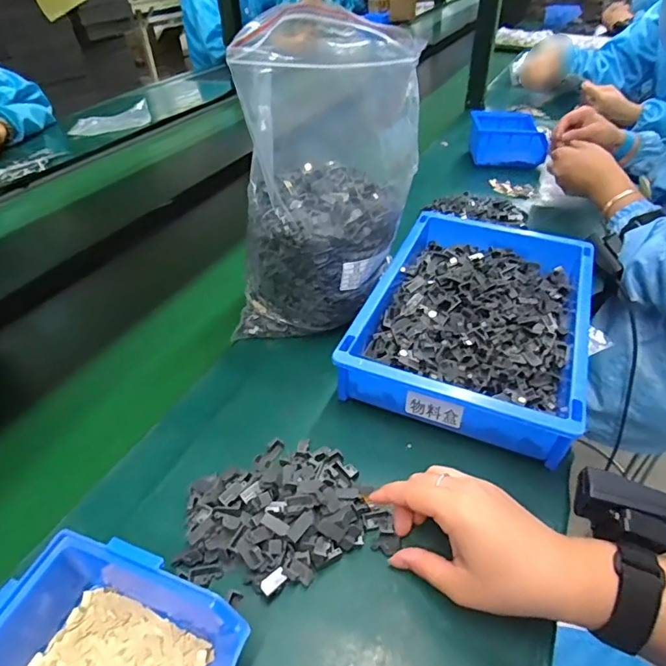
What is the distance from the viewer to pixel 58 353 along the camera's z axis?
2.236ft

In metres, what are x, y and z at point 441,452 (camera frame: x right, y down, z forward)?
(0.098, 0.107, 0.434)

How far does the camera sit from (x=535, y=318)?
1.690 feet

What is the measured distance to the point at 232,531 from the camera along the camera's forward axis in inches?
13.94

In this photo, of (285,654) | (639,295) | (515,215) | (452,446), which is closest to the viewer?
(285,654)

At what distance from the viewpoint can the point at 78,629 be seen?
315 millimetres

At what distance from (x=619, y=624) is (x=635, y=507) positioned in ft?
0.239

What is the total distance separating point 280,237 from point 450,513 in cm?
27.9

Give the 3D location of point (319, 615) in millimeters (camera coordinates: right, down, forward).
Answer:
(-9, 194, 330)

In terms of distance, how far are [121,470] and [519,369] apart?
1.209 ft

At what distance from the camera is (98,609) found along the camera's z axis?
0.324 metres

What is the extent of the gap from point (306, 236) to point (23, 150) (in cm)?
112.6

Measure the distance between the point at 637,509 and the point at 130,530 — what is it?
1.183ft

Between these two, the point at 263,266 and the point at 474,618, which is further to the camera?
the point at 263,266

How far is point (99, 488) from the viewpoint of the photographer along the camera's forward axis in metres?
0.398

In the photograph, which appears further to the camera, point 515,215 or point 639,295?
point 515,215

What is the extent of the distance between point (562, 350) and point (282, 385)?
275 mm

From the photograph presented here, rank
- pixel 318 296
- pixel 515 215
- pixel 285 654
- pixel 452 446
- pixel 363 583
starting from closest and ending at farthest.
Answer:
pixel 285 654 → pixel 363 583 → pixel 452 446 → pixel 318 296 → pixel 515 215

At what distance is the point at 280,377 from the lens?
490 mm

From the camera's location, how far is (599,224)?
708mm

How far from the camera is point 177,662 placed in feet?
0.980

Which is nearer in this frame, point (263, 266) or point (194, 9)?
point (263, 266)

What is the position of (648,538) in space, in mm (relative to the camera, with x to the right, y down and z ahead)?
(198, 129, 302)
